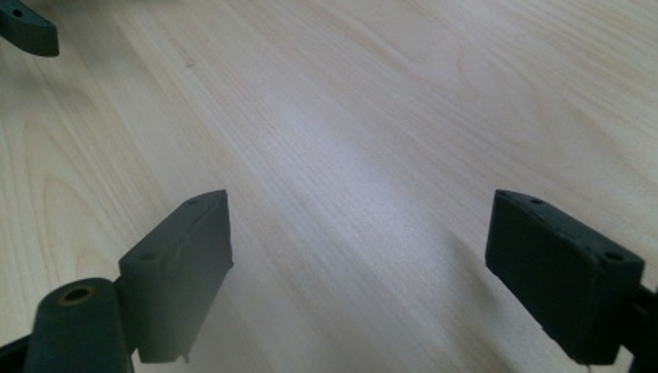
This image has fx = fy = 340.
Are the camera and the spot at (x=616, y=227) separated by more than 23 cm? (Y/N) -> N
